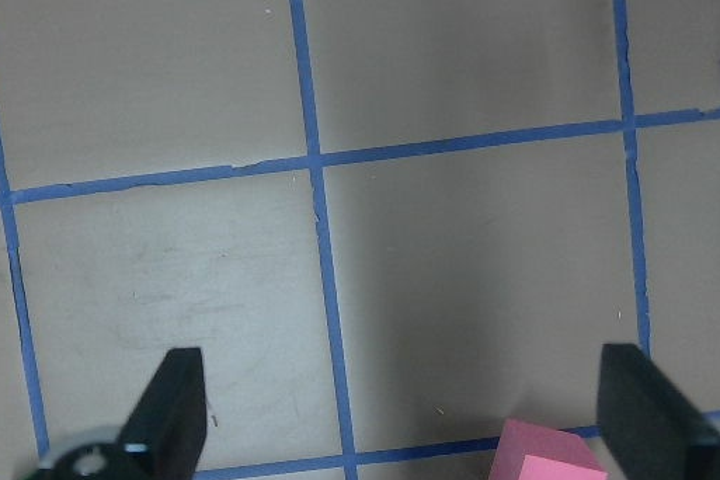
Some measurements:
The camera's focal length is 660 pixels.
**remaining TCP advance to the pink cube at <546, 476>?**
259 mm or so.

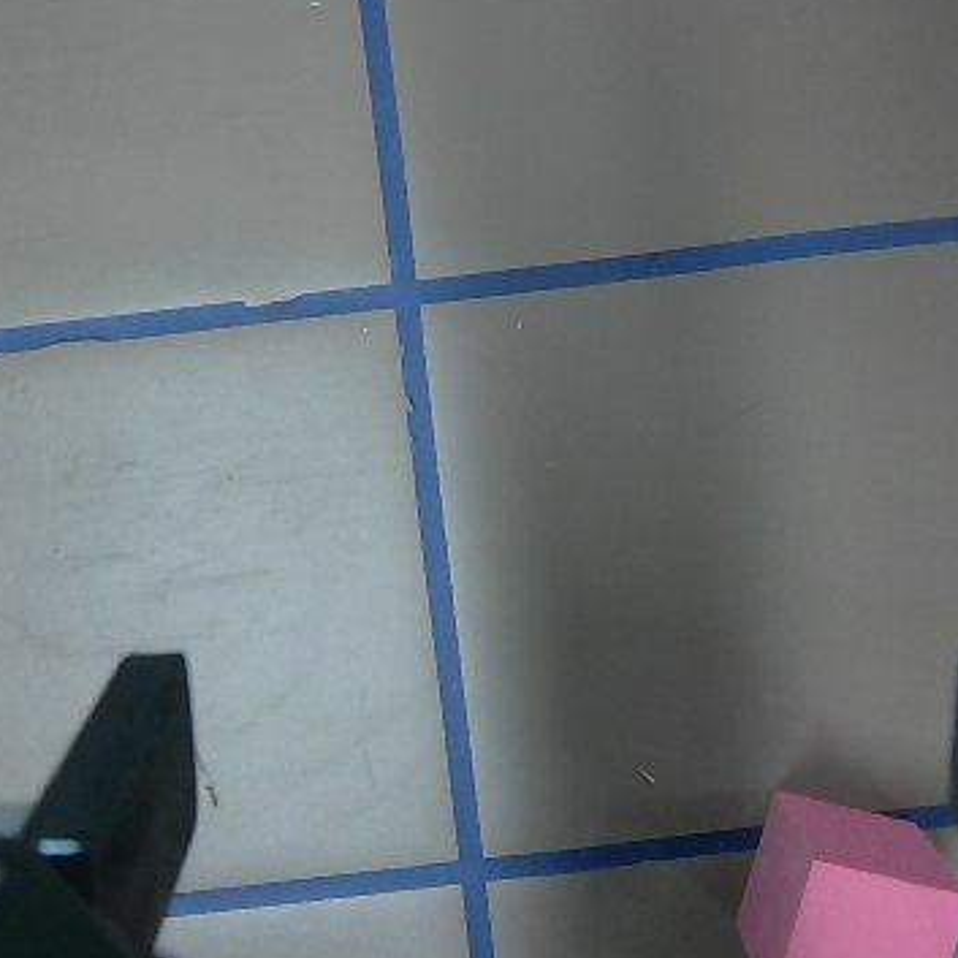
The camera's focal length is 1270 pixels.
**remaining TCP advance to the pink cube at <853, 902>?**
259 mm or so.

